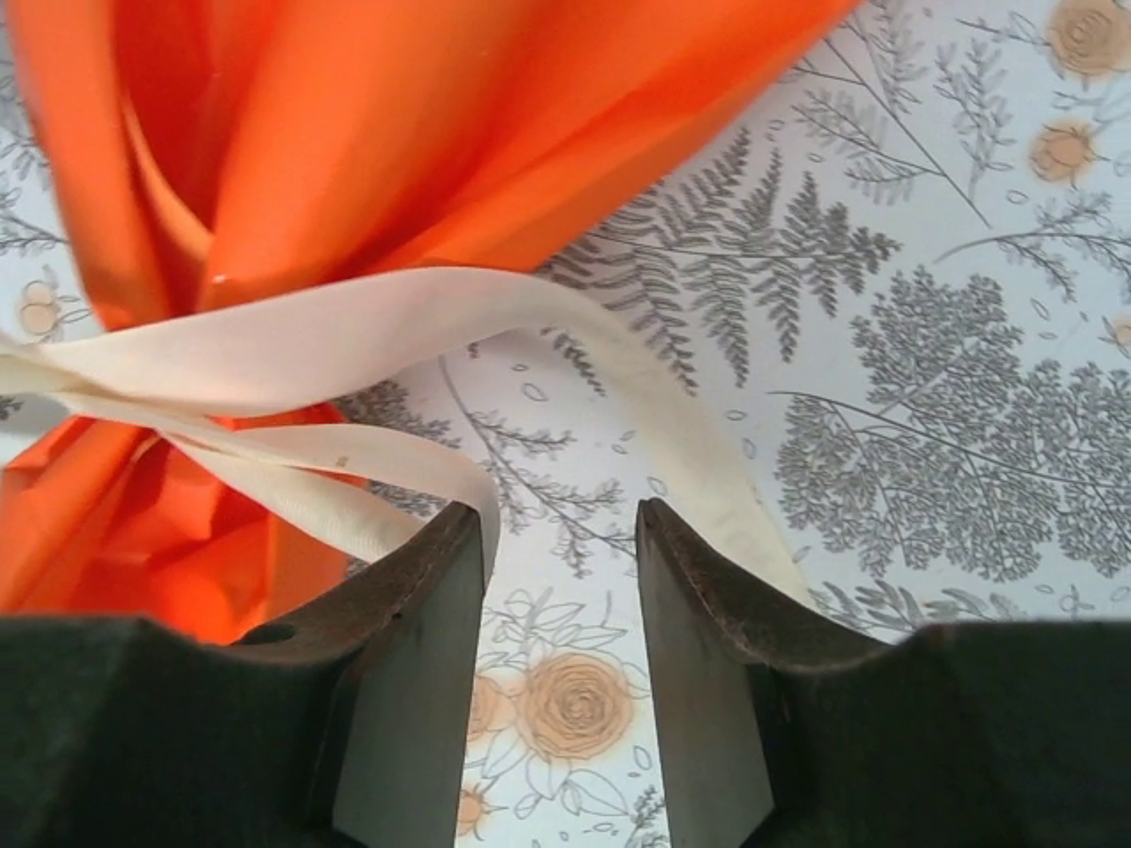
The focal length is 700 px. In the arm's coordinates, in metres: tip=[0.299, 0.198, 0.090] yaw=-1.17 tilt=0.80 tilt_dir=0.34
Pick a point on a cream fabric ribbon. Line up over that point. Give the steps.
Cream fabric ribbon: at (265, 357)
Going straight down, the gripper lands at: (550, 462)
Offset right in the image ≈ -0.065 m
Offset up in the image ≈ 0.033 m
Image right, in the arm's axes = (cos(yaw), sin(yaw)) = (cos(-1.17), sin(-1.17)) = (0.390, -0.921)
Image up, in the arm's axes = (-sin(yaw), cos(yaw)) = (0.921, 0.390)
Move = offset right * image right + offset up * image up = -0.065 * (0.390, -0.921) + 0.033 * (0.921, 0.390) = (0.005, 0.073) m
Goal = tip + move = (0.299, 0.198) + (0.005, 0.073) = (0.304, 0.271) m
Length of the move = sqrt(0.005^2 + 0.073^2) = 0.073 m
Already lined up (within 0.02 m)? 0.073 >= 0.02, so no
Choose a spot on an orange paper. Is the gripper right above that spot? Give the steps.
Orange paper: at (250, 149)
Going straight down, the gripper lands at: (550, 462)
Offset right in the image ≈ -0.070 m
Offset up in the image ≈ 0.081 m
Image right, in the arm's axes = (cos(yaw), sin(yaw)) = (cos(-1.17), sin(-1.17)) = (0.390, -0.921)
Image up, in the arm's axes = (-sin(yaw), cos(yaw)) = (0.921, 0.390)
Move = offset right * image right + offset up * image up = -0.070 * (0.390, -0.921) + 0.081 * (0.921, 0.390) = (0.047, 0.096) m
Goal = tip + move = (0.299, 0.198) + (0.047, 0.096) = (0.346, 0.294) m
Length of the move = sqrt(0.047^2 + 0.096^2) = 0.107 m
Lined up (within 0.02 m)? 0.107 >= 0.02, so no
